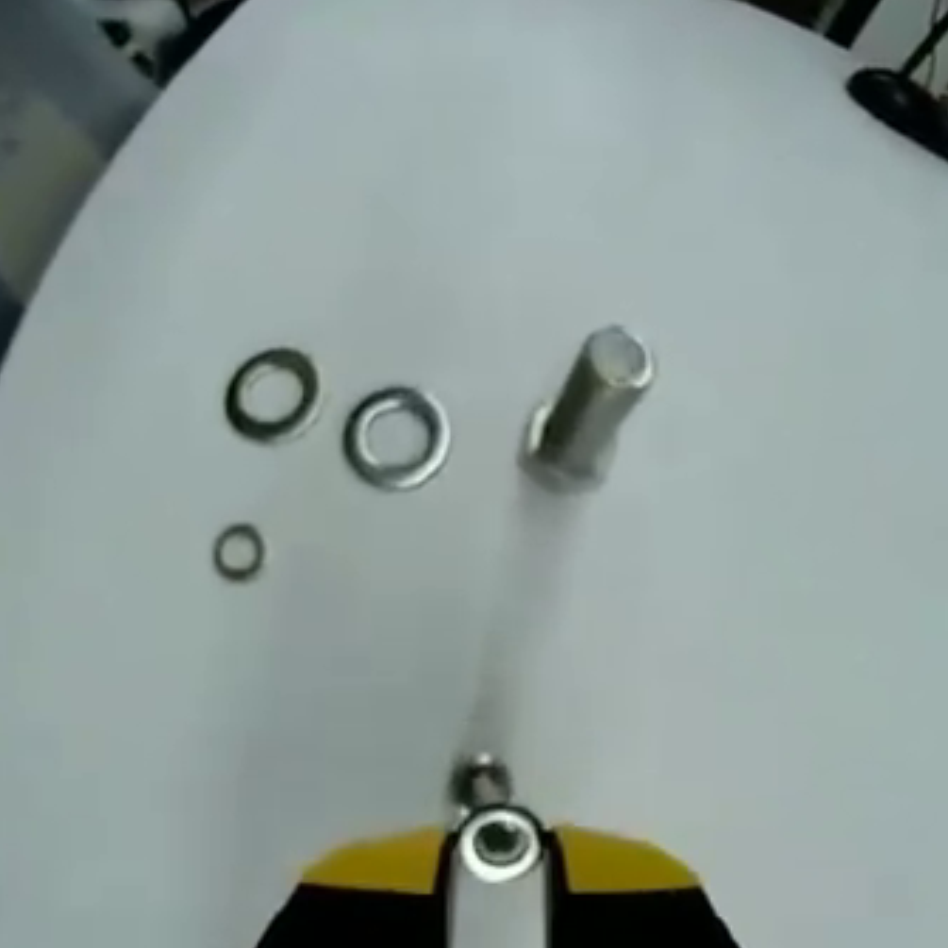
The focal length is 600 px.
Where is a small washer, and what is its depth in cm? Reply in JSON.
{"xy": [400, 476], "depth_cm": 19.2}
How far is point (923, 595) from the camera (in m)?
0.20
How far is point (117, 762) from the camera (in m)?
0.17
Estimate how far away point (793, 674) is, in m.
0.19
